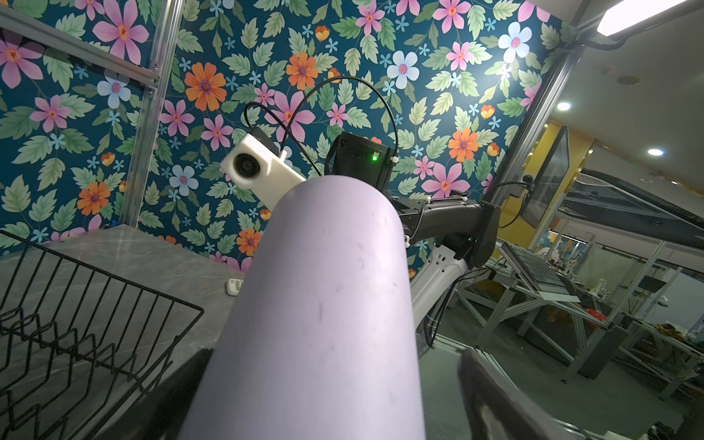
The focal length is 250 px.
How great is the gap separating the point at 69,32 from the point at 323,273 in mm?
728

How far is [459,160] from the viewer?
73.2 cm

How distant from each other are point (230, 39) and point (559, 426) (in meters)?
0.870

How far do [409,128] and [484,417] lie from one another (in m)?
0.727

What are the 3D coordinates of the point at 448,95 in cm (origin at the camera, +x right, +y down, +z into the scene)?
(31.2, -33.6, 69.2)

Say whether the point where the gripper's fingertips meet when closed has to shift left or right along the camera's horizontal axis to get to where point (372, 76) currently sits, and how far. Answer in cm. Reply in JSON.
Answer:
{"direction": "right", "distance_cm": 9.7}

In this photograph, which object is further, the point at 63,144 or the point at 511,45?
the point at 511,45

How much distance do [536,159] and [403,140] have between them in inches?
15.24

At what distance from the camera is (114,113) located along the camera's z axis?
0.614 metres

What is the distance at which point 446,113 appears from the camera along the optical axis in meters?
0.704

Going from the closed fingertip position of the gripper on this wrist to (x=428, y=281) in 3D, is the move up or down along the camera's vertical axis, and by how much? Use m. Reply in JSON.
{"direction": "down", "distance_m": 0.052}

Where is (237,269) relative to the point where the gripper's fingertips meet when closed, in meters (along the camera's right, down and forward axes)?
(-0.335, 0.094, 0.727)

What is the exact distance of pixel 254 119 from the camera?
71.6 centimetres

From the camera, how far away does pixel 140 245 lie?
669 millimetres

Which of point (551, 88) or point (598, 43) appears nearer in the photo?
point (598, 43)

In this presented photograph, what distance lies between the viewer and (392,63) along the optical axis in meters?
0.677

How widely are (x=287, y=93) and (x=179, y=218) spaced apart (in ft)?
1.634

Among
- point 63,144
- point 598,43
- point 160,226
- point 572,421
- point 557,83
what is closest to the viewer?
point 63,144

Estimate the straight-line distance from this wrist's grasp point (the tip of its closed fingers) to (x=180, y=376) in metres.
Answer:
0.052

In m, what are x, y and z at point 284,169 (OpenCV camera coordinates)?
(-0.047, -0.043, 0.216)

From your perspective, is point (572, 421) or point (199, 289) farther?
point (572, 421)

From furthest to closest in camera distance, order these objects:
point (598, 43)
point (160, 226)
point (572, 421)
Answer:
point (572, 421) > point (160, 226) > point (598, 43)

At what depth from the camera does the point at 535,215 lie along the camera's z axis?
70.3 centimetres

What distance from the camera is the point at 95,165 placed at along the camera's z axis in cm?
61.5

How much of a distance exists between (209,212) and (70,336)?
0.436 m

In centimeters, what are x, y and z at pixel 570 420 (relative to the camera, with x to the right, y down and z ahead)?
(191.9, 151.8, 201.4)

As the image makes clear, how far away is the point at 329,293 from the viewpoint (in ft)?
0.243
